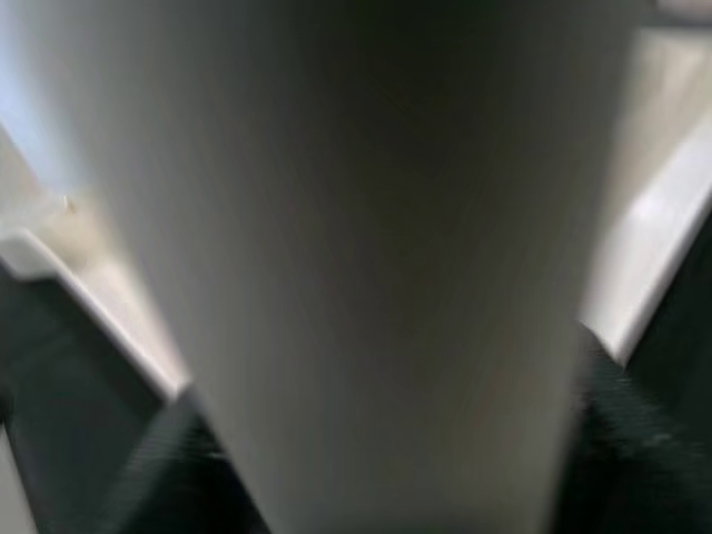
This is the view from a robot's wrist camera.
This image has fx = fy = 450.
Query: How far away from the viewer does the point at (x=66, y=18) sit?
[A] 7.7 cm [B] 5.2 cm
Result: B
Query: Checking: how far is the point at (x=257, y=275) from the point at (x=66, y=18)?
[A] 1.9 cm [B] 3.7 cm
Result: B
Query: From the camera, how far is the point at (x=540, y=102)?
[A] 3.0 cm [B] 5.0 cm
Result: B
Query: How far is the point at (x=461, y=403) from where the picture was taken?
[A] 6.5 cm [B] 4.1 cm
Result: A
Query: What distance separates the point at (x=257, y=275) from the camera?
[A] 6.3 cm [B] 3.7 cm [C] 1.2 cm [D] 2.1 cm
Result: A
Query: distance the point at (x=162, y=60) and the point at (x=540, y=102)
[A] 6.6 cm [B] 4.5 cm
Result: B
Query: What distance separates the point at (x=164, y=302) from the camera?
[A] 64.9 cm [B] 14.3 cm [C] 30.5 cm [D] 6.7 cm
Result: D
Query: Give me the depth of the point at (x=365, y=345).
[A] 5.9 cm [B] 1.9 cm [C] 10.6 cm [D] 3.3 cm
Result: A
